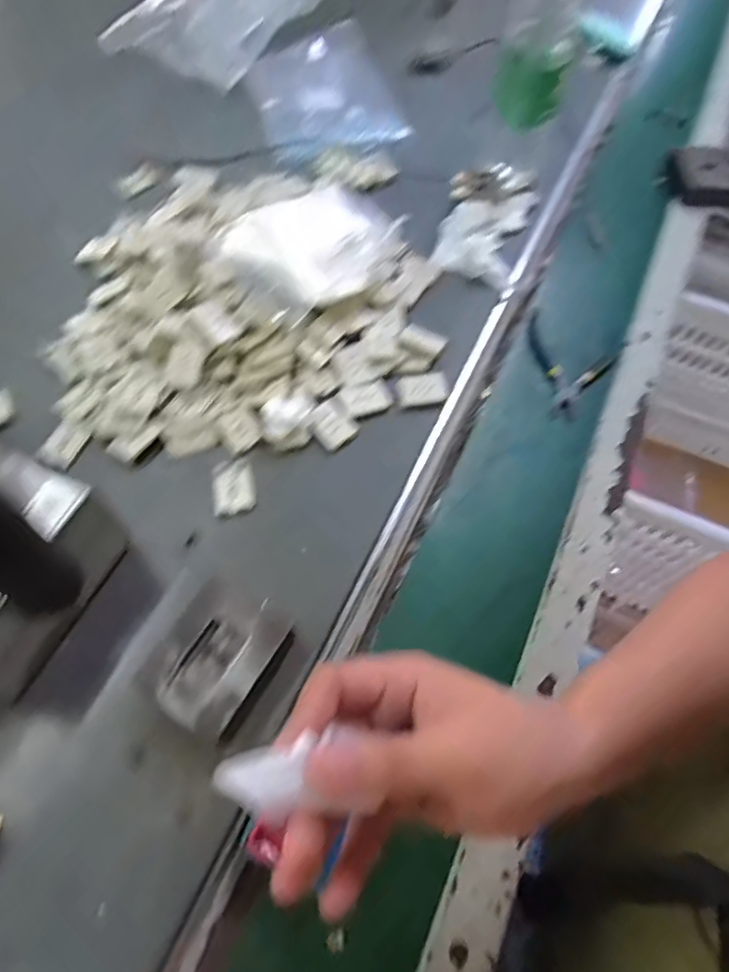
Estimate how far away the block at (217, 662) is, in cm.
36.6
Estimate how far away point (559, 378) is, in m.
0.538
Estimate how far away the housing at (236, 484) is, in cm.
42.8
